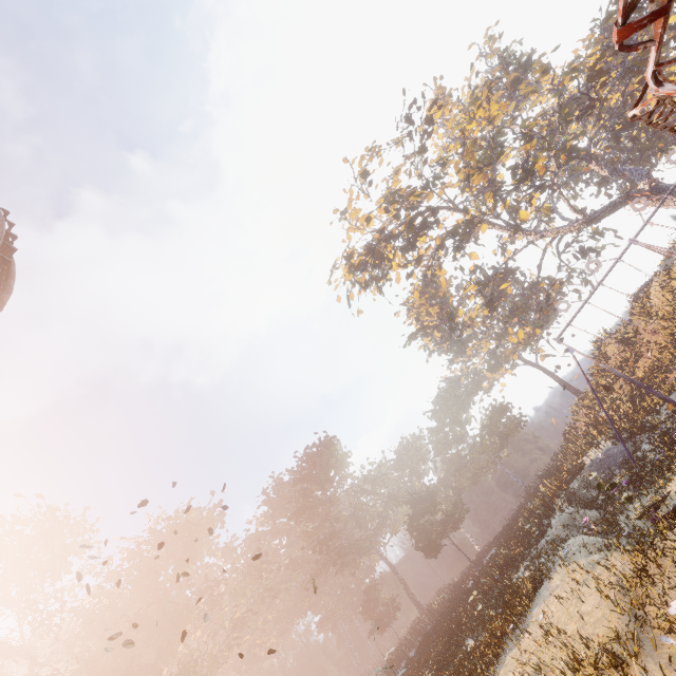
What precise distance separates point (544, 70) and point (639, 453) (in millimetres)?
25204

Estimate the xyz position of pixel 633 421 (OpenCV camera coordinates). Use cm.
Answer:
(1811, 515, 2073)

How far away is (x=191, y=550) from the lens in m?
51.9

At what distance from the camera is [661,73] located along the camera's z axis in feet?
6.88

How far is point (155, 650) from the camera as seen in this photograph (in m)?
35.1

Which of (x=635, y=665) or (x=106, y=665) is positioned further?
(x=106, y=665)

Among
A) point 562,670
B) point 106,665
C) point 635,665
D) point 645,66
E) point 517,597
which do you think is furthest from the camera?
point 106,665

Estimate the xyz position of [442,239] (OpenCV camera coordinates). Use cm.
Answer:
(907, -861, 2947)

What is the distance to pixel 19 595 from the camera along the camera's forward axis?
4125 cm

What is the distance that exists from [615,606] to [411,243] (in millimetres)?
23638

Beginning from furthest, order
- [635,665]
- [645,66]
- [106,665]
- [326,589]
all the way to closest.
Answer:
[326,589] → [106,665] → [645,66] → [635,665]

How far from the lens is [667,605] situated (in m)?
6.13

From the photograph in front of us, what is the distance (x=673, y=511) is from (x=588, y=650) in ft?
14.3

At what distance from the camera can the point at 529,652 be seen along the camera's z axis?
8.68 metres

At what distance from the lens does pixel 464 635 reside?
14.8 m

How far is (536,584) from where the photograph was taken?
11656 mm

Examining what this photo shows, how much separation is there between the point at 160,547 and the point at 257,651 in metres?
64.6

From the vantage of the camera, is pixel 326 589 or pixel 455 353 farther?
pixel 326 589

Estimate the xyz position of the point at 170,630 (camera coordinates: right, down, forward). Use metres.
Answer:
(-18.88, 32.94, 38.12)

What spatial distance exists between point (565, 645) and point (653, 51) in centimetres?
1055

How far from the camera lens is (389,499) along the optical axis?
46594mm

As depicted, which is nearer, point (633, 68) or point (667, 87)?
point (667, 87)

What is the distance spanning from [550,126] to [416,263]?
16.4 m
